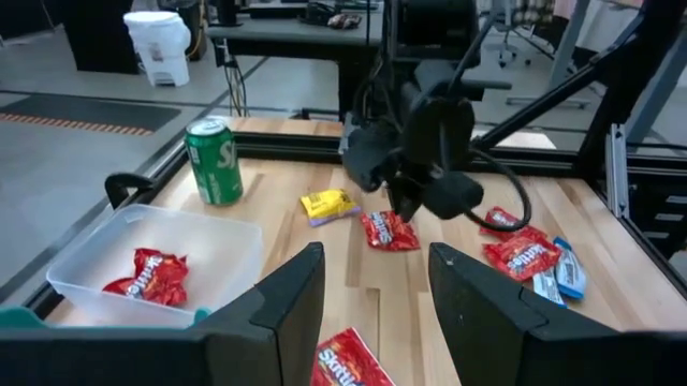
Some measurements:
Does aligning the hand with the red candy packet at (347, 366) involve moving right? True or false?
false
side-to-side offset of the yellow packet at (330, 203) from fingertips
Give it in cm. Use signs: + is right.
-3.6
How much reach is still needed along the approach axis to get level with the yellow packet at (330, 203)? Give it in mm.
389
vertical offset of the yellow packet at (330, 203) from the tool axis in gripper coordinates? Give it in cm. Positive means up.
-13.2
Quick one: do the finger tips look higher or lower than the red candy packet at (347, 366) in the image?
higher
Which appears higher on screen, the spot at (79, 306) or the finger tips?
the finger tips
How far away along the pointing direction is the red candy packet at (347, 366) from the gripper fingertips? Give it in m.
0.159
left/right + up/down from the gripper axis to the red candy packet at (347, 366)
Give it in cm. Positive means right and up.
-1.0, -21.0
